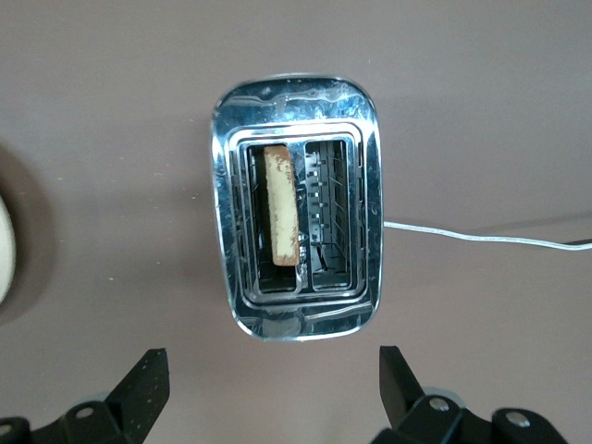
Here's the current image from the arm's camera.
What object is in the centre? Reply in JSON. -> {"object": "toaster"}
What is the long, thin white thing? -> It is a power cord.
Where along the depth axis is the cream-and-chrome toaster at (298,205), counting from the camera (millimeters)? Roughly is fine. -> About 326 millimetres
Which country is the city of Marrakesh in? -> Marrakesh is in Morocco.
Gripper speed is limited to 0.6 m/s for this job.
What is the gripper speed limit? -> The gripper speed limit is 0.6 m/s.
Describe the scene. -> A shiny two-slot appliance sits on a plain greyish surface, seen from above, with bread in one slot. A cord runs off to the right, and part of a round white object shows at the left edge. Two black gripper fingers reach in from the bottom.
